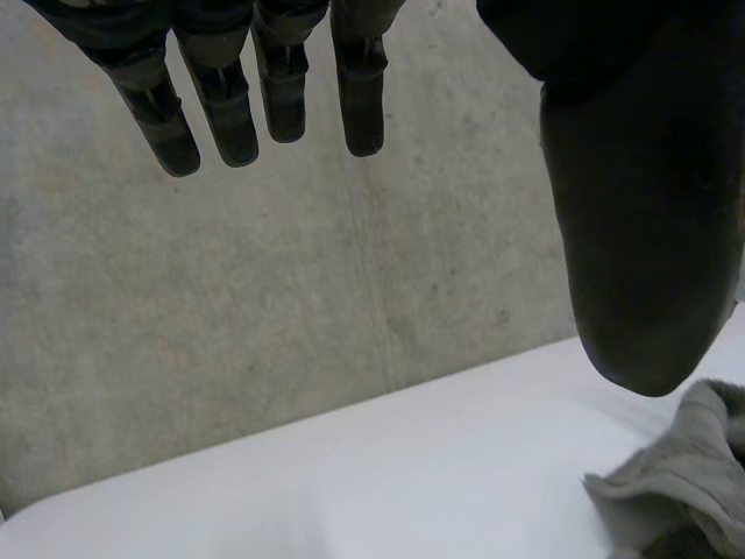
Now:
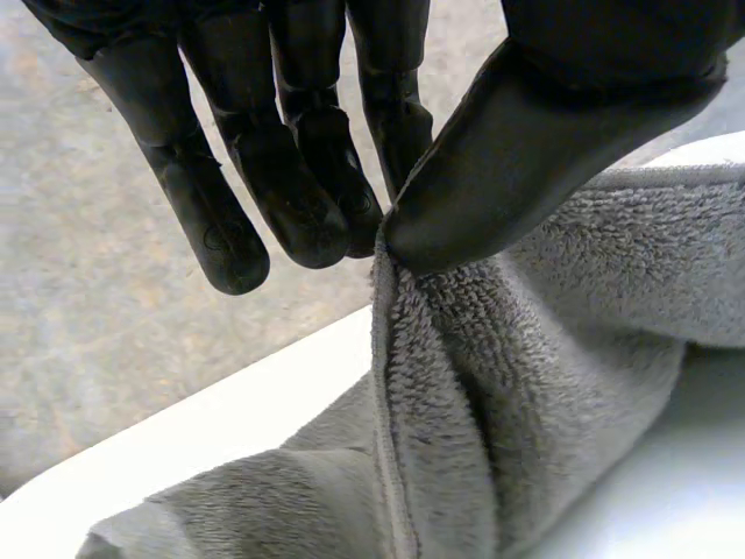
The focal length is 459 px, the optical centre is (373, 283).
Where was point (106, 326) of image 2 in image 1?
[129, 378]
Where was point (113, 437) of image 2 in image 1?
[112, 478]
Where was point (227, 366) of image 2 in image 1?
[228, 432]
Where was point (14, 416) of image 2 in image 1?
[32, 443]
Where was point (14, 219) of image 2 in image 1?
[72, 273]
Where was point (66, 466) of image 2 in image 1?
[66, 499]
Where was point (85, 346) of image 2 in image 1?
[107, 393]
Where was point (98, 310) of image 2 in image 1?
[125, 363]
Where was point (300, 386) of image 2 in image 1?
[289, 480]
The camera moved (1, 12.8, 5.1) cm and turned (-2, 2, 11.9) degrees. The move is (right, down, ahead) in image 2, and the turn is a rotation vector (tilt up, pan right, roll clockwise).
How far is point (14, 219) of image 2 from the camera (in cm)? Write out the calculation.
Match in image 1: (72, 273)
Lens distortion: small
With the camera's turn undone = (72, 273) rotated by (2, -2, -11.9) degrees = (52, 322)
Parallax in y = 322 - 219 = 103 px
Pixels from centre = 322 - 283 = 39 px
Depth = (focal length * move down - pixels from centre * move ahead) / parallax = (459 * 12.8 - 39 * 5.1) / 103 = (5875.2 - 198.9) / 103 = 5676.3 / 103 = 55.1 cm
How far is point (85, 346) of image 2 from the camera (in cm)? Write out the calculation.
Match in image 1: (107, 393)
Lens distortion: small
With the camera's turn undone = (107, 393) rotated by (2, -2, -11.9) degrees = (115, 433)
Parallax in y = 433 - 346 = 87 px
Pixels from centre = 433 - 283 = 150 px
Depth = (focal length * move down - pixels from centre * move ahead) / parallax = (459 * 12.8 - 150 * 5.1) / 87 = (5875.2 - 765) / 87 = 5110.2 / 87 = 58.7 cm
